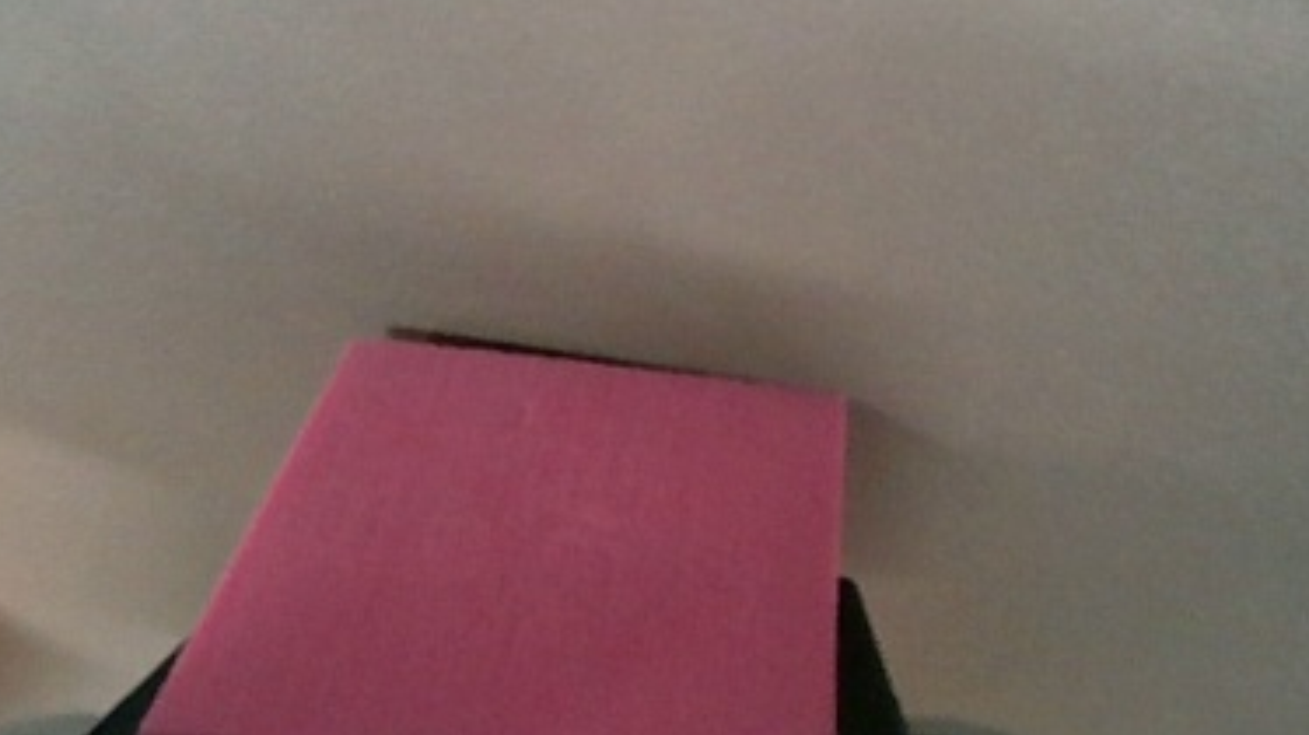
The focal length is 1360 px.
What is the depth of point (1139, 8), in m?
0.130
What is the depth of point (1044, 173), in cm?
14.0
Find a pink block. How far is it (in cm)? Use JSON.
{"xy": [488, 729], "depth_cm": 11.6}
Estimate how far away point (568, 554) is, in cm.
13.4
